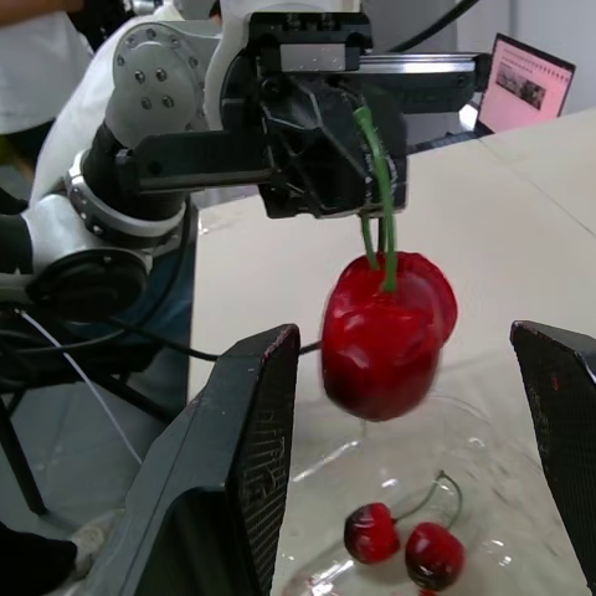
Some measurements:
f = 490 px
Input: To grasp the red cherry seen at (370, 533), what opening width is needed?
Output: 2.8cm
